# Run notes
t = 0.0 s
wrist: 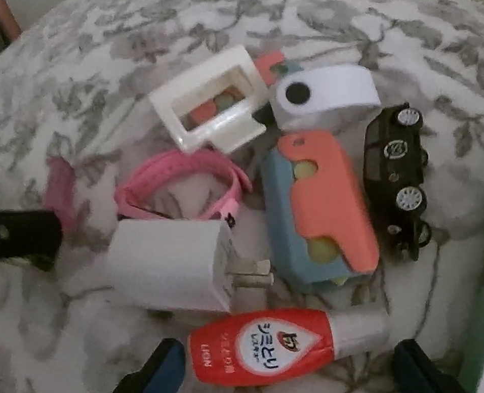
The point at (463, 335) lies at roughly 9.8cm from the camera.
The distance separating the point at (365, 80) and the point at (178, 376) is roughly 14.3cm.
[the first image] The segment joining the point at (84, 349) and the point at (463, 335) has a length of 18.1cm.
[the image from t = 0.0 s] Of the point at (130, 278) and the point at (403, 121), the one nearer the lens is the point at (130, 278).
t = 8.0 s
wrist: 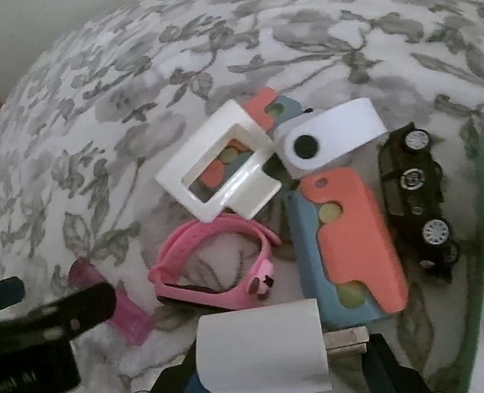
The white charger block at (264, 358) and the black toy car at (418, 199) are 8.5cm apart.
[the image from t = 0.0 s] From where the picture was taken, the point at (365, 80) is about 12.6cm away.
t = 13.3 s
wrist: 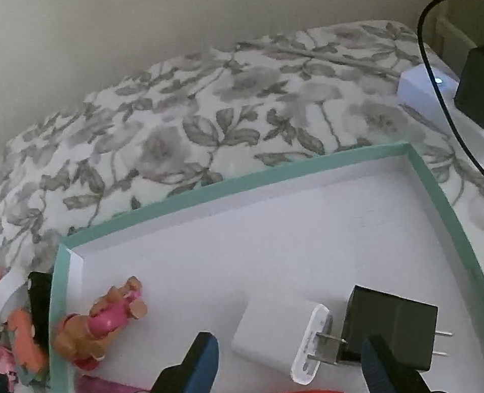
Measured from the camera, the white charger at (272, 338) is 14.9cm away.
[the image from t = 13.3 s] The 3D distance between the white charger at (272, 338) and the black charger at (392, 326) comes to 6.5cm.
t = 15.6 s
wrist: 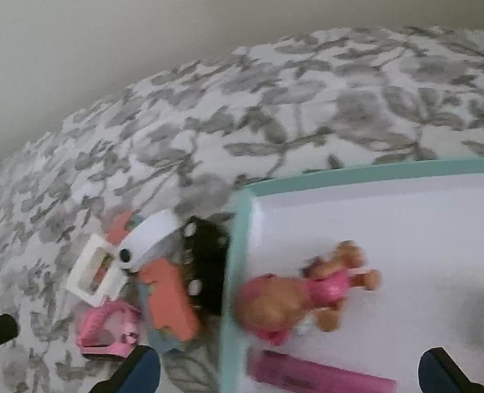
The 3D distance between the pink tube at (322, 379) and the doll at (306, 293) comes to 4.9cm.
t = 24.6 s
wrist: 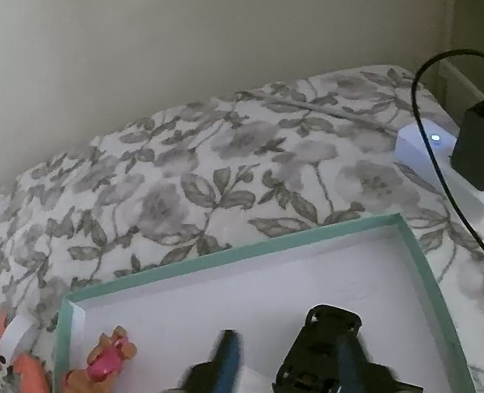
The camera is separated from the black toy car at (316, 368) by 14.6cm.
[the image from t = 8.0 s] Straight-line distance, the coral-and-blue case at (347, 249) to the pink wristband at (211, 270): 7.4cm.
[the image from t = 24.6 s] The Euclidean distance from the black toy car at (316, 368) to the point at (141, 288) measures 15.9cm.
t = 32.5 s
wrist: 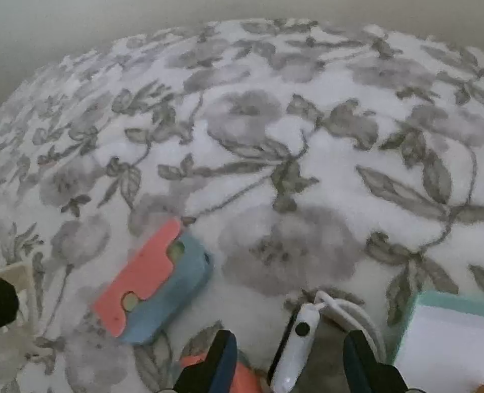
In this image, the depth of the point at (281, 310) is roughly 14.6cm.
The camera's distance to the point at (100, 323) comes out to 17.0cm.
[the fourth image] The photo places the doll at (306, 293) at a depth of 15.2cm.
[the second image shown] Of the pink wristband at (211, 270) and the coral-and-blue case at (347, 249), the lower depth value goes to the coral-and-blue case.
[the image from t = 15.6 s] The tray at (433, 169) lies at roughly 17.9cm from the camera.
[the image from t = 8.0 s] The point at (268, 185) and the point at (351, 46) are 14.5cm apart.
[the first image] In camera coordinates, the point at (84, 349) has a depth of 13.0cm.
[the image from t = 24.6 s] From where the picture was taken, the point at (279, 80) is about 47.5cm away.
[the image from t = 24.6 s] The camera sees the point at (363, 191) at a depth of 26.6cm.
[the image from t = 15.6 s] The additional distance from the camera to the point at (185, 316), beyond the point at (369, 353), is 4.3cm.
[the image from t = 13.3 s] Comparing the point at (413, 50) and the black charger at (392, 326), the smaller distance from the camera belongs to the black charger at (392, 326).
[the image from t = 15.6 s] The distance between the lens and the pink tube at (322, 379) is 14.2cm.
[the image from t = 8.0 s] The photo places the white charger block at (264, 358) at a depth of 8.4cm.
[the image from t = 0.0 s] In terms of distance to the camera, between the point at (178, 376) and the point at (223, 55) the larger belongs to the point at (223, 55).
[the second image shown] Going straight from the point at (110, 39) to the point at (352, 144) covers 44.2cm.
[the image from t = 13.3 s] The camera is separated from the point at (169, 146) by 30.1cm.
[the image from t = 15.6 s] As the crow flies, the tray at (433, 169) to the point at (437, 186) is 1.7cm.
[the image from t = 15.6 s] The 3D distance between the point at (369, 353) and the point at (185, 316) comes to 11.9cm.
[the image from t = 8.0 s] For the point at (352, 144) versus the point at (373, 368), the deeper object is the point at (352, 144).
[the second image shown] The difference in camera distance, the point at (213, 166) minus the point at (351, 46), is -4.0cm.
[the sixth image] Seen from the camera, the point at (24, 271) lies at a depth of 21.9cm.
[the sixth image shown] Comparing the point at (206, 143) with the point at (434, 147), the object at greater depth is the point at (206, 143).
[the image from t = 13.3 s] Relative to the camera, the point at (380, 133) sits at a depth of 25.6cm.
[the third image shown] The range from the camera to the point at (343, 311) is 17.4cm.
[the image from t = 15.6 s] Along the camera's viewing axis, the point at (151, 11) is 44.4cm out.
